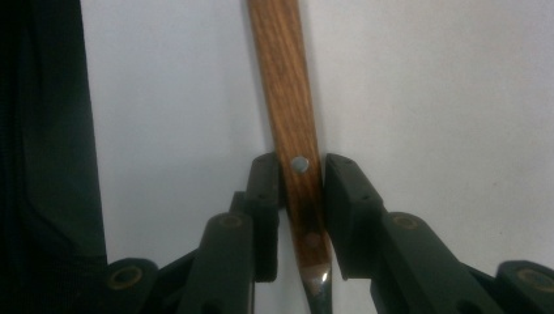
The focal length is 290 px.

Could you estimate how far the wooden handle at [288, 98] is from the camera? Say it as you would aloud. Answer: eighty-five millimetres
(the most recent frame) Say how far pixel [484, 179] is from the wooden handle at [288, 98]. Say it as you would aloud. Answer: eighty-nine millimetres
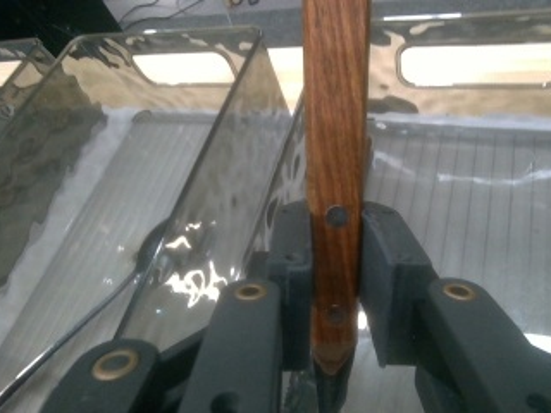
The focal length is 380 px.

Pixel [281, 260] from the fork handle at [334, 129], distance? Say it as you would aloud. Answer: thirty-one millimetres
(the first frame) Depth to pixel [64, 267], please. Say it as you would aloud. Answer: one hundred twenty-six millimetres
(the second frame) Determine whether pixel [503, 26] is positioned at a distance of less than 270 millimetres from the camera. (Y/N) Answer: Y
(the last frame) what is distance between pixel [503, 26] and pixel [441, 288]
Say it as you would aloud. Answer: one hundred sixty-five millimetres
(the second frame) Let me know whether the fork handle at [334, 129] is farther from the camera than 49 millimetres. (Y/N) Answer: Y
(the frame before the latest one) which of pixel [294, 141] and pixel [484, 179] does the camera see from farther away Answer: pixel [484, 179]
